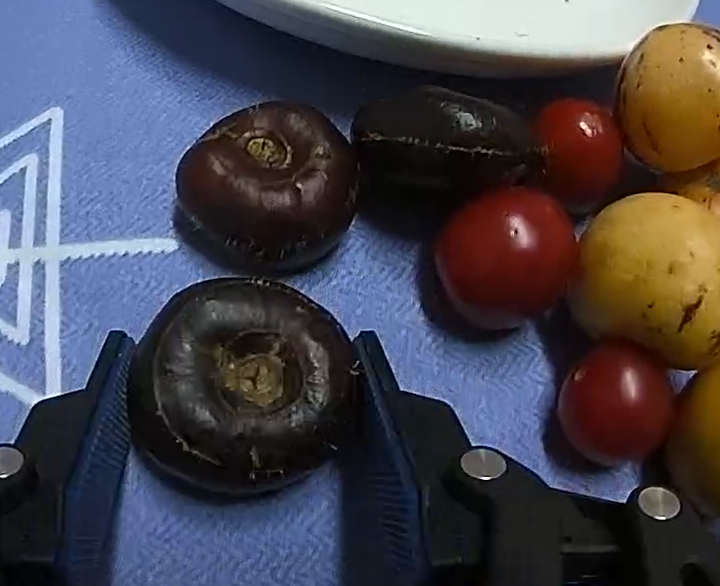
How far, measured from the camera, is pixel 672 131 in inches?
5.33

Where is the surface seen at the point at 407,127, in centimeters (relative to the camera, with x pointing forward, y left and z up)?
(13.0, -1.1, 3.6)

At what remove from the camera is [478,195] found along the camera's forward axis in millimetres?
133

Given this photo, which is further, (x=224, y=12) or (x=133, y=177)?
(x=224, y=12)

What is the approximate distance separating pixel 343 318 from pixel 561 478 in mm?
64

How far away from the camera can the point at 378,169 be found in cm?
13.9

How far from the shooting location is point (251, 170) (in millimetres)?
131

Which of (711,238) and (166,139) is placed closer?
(711,238)

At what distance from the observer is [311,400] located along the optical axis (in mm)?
106

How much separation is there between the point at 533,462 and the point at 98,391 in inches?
3.68

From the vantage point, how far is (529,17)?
0.199 m

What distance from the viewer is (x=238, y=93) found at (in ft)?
0.545

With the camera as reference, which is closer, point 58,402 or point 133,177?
point 58,402

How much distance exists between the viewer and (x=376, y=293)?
5.69 inches

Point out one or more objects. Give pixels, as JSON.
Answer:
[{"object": "dark brown water chestnut", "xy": [242, 396]}]

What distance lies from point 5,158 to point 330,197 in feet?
0.296

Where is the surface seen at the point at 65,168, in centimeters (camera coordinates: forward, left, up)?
(14.4, 7.7, 3.2)

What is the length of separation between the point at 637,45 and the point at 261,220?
11.1 centimetres
